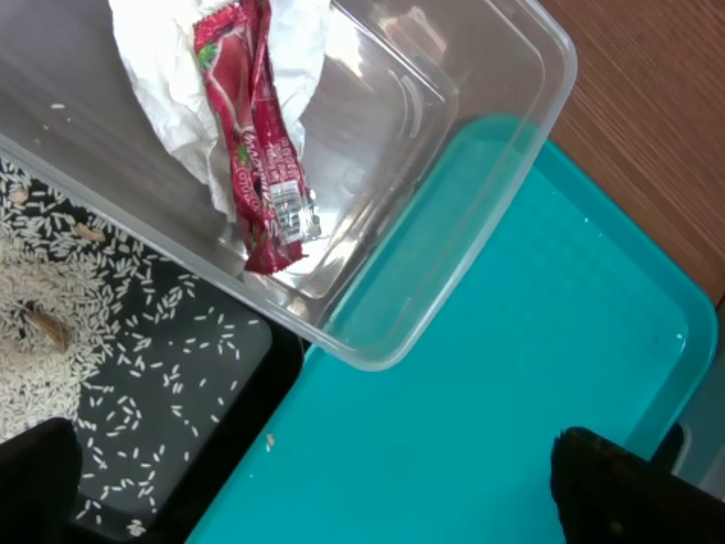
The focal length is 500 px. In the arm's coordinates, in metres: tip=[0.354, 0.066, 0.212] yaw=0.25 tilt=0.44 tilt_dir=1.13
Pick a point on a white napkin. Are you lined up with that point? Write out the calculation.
White napkin: pixel (156, 19)
Going straight down, the gripper lands at: (214, 286)
Error right in the image ≈ -0.030 m
Error up in the image ≈ 0.137 m
Image right, in the arm's axes = (cos(yaw), sin(yaw)) = (cos(0.25), sin(0.25)) = (0.969, 0.247)
Image up, in the arm's axes = (-sin(yaw), cos(yaw)) = (-0.247, 0.969)
Move = error right × image right + error up × image up = -0.030 × (0.969, 0.247) + 0.137 × (-0.247, 0.969) = (-0.063, 0.125) m
Goal = tip + move = (0.354, 0.066) + (-0.063, 0.125) = (0.291, 0.191) m
Length of the move = √((-0.063)² + 0.125²) = 0.140 m
Lined up (within 0.02 m)? 0.140 ≥ 0.02, so no
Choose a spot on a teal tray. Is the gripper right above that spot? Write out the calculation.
Teal tray: pixel (568, 340)
Going straight down, the gripper lands at: (214, 286)
Error right in the image ≈ 0.268 m
Error up in the image ≈ -0.052 m
Image right, in the arm's axes = (cos(yaw), sin(yaw)) = (cos(0.25), sin(0.25)) = (0.969, 0.247)
Image up, in the arm's axes = (-sin(yaw), cos(yaw)) = (-0.247, 0.969)
Move = error right × image right + error up × image up = 0.268 × (0.969, 0.247) + (-0.052) × (-0.247, 0.969) = (0.273, 0.016) m
Goal = tip + move = (0.354, 0.066) + (0.273, 0.016) = (0.627, 0.082) m
Length of the move = √(0.273² + 0.016²) = 0.273 m
Lined up (within 0.02 m)? 0.273 ≥ 0.02, so no
